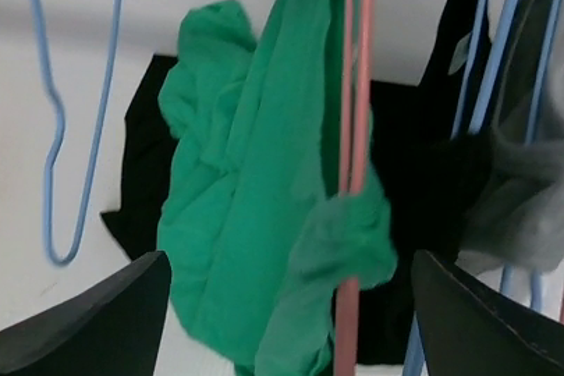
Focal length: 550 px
[request] Fingertips to the green strap @ (263, 181): how far?
1) 9.9 cm 2) 35.1 cm 3) 5.2 cm 4) 18.6 cm
[reply] 2
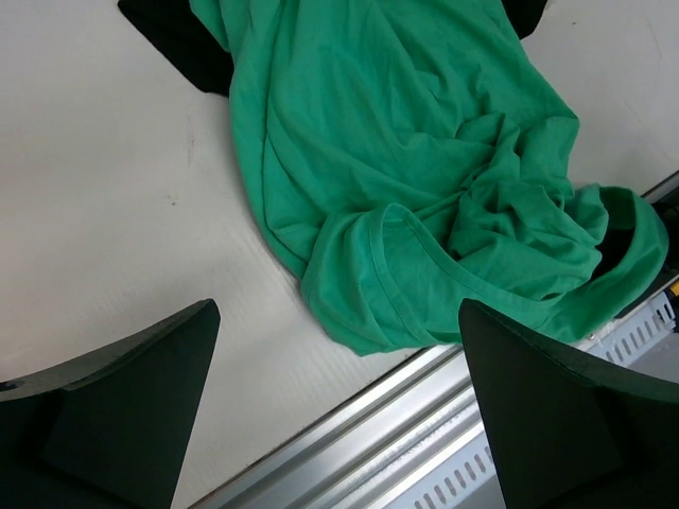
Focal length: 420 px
[request] Fingertips to the green garment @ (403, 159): how far?
1) 9.9 cm 2) 14.2 cm 3) 20.3 cm
[reply] 3
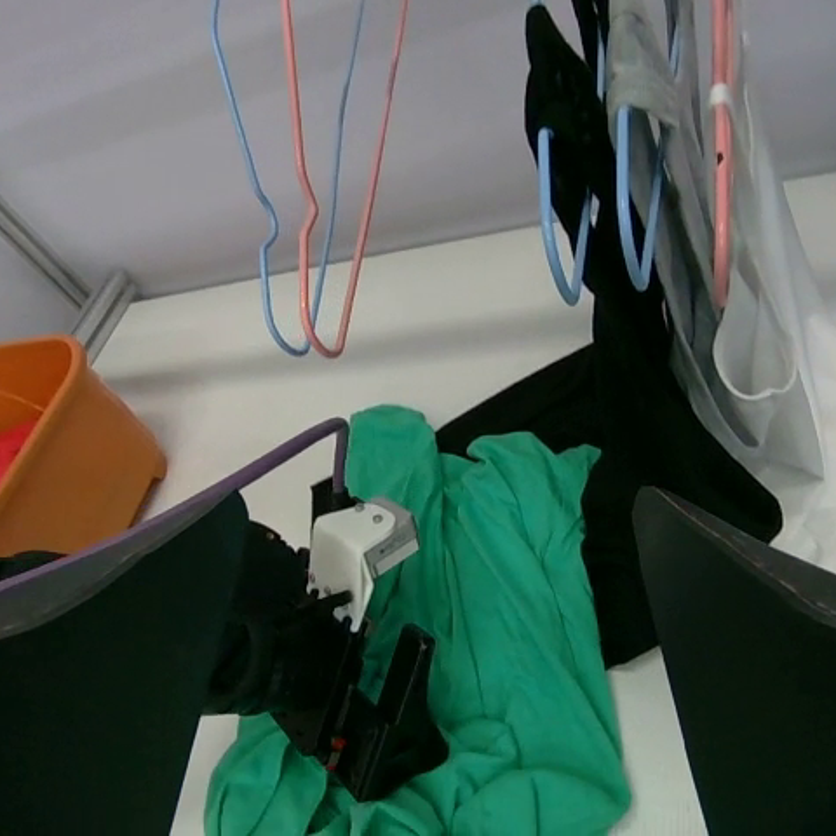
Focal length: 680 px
[request] Fingertips to the clothes @ (438, 610): how far?
1) 80.7 cm 2) 38.0 cm
[reply] 2
